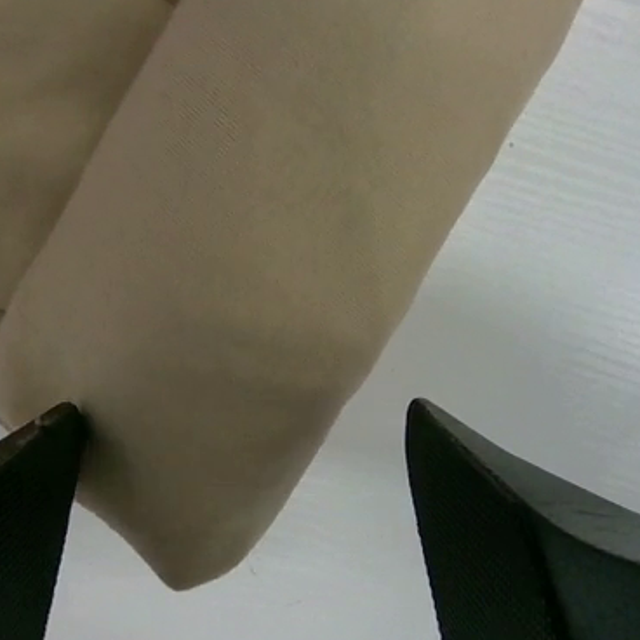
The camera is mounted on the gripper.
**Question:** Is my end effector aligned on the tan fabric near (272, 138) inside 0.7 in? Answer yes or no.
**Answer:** no

